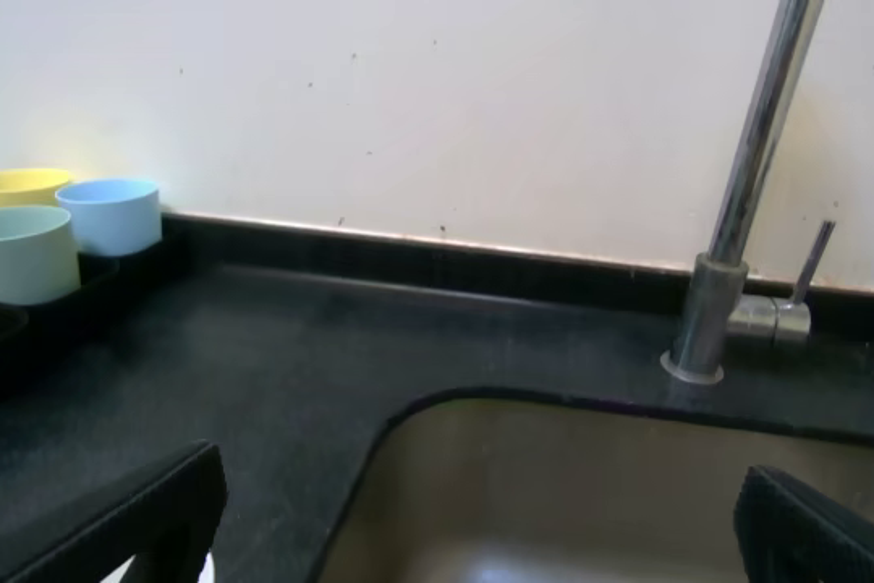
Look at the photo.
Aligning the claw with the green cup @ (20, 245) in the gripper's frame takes 12.7 inches to the left and 2.6 inches down.
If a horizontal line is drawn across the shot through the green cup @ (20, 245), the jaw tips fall below it.
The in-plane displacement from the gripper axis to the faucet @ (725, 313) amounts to 6.8 inches to the right and 4.5 inches down.
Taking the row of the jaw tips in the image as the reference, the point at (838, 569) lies below it.
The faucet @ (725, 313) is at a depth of 15.0 inches.
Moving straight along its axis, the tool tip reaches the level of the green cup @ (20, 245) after 10.3 inches.
